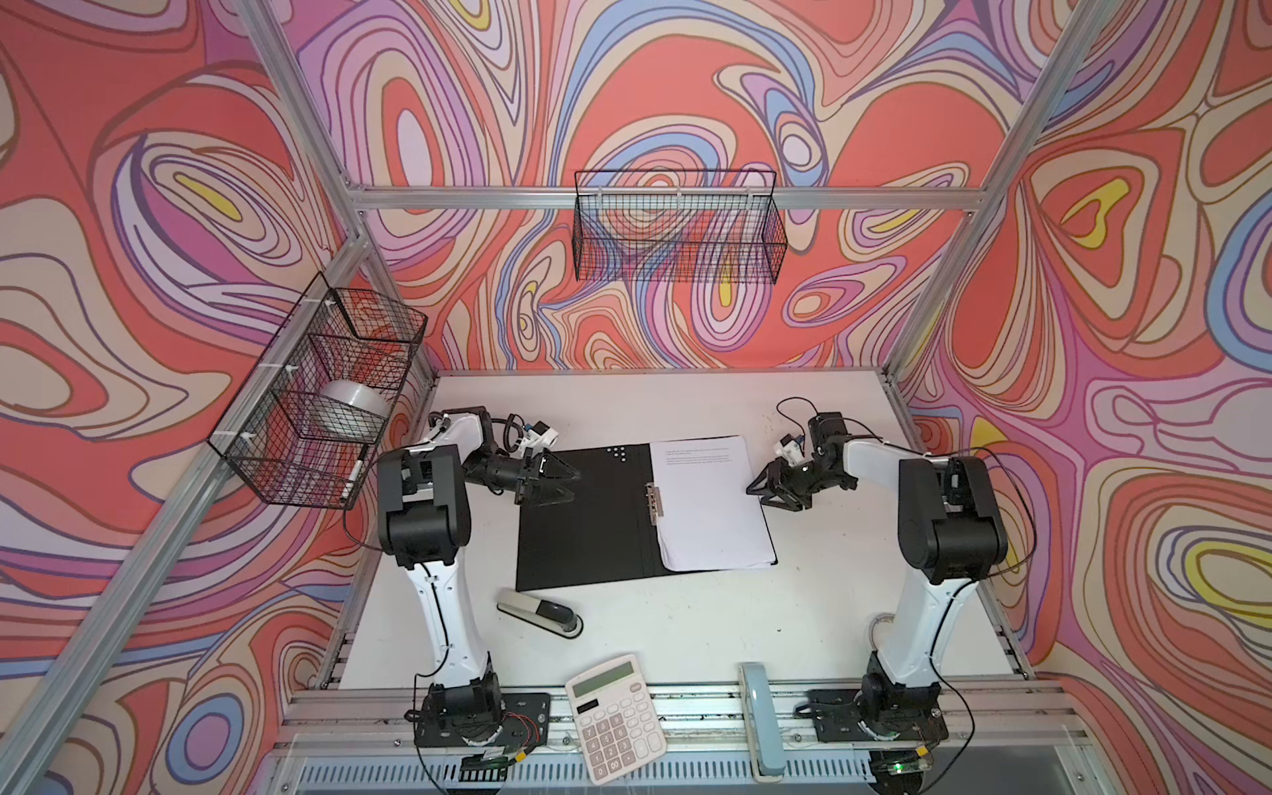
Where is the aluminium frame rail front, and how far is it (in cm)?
(999, 745), 74.8 cm
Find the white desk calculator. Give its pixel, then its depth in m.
(614, 707), 0.738 m
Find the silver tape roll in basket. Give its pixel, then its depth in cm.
(351, 409), 71.6 cm
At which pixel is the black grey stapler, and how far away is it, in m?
(558, 619), 0.788 m
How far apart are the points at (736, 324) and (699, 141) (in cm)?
42.5
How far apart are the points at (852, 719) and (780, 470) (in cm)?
40.4
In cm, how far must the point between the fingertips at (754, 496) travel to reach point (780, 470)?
10.9
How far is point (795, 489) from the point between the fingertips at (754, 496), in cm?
11.0
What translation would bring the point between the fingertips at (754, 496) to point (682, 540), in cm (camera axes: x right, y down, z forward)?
-15.2, 7.5, -5.7
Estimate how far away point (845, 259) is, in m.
1.065
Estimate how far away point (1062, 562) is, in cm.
76.9
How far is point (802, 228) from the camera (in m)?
1.003
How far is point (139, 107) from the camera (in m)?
0.548
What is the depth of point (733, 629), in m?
0.837
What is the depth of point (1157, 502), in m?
0.628
